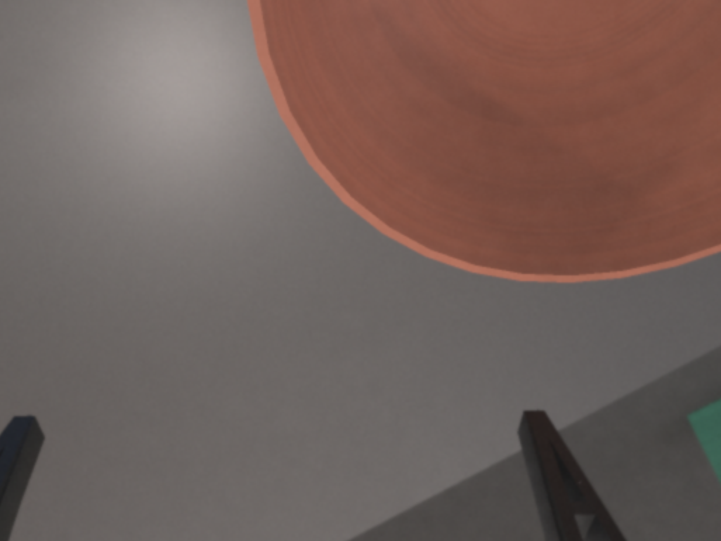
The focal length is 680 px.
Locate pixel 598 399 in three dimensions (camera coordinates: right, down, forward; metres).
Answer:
(0.133, 0.072, 0.386)

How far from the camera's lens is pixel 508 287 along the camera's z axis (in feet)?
1.068

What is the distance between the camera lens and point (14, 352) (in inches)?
13.27

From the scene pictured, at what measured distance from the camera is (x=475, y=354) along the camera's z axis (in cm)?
35.6

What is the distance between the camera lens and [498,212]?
9.23 inches

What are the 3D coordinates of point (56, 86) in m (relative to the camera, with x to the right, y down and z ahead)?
(-0.111, -0.067, 0.247)

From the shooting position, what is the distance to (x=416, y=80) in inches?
9.07

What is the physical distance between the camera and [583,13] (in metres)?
0.236

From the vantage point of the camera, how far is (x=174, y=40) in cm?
23.8

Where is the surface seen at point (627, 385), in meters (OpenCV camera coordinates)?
(0.146, 0.063, 0.379)

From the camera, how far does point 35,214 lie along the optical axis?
11.15 inches

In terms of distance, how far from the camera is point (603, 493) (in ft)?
6.079
